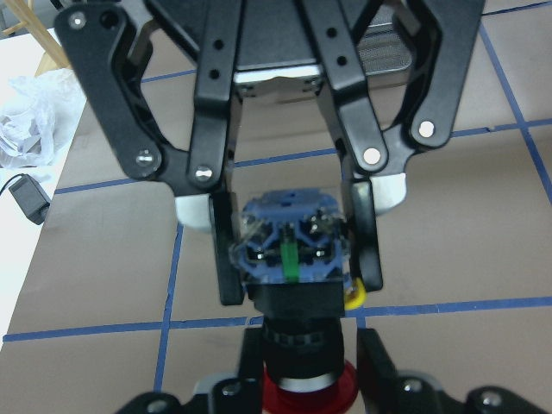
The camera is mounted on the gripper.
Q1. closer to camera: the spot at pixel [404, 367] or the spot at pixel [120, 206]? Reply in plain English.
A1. Checking the spot at pixel [404, 367] against the spot at pixel [120, 206], the one with less depth is the spot at pixel [404, 367].

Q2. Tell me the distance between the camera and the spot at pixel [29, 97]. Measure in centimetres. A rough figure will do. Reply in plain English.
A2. The z-distance from the camera to the spot at pixel [29, 97] is 77 centimetres.

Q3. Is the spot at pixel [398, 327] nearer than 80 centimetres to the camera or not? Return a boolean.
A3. True

